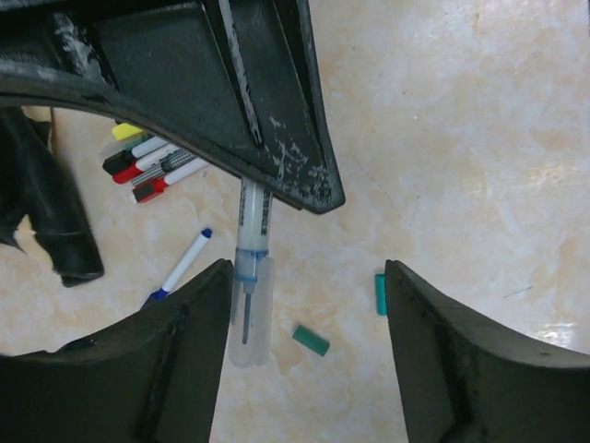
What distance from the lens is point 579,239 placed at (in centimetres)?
25.9

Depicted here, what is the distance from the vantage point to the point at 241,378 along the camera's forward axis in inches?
14.00

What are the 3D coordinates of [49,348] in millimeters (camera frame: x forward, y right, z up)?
(429, -261, -135)

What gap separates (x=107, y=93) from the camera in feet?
0.33

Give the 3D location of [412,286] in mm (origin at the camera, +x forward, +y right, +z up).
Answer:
(113, 34, -19)

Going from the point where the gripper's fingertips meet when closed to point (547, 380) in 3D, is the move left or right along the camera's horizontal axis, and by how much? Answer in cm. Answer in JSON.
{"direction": "right", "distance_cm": 2.6}

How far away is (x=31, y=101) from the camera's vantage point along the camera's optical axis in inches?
4.70

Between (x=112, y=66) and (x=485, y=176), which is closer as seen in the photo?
(x=112, y=66)

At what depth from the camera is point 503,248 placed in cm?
27.5

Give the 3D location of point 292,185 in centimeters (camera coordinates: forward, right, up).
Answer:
(13.2, -0.1, 1.2)

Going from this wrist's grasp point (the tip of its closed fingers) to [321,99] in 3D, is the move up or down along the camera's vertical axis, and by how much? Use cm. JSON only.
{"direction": "up", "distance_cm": 5.9}

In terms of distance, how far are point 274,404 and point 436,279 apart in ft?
0.59

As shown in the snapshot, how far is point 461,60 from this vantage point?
27.1 centimetres

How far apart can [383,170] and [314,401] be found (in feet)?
0.66

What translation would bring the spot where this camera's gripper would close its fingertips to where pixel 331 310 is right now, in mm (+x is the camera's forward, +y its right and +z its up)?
(173, 24, -53)

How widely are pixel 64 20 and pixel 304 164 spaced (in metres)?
0.07

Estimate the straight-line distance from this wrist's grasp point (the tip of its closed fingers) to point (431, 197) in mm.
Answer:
172

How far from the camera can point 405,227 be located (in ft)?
0.97

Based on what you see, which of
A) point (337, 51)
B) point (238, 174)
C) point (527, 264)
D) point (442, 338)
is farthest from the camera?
point (337, 51)

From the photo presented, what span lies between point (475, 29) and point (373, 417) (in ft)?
0.99

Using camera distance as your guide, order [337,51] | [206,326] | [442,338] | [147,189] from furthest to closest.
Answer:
[147,189] → [337,51] → [206,326] → [442,338]

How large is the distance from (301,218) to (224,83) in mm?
207

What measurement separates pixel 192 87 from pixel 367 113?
0.665ft

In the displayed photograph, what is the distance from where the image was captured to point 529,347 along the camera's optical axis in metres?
0.07

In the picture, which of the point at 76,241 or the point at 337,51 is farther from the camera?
the point at 76,241

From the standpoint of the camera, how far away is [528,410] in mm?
53
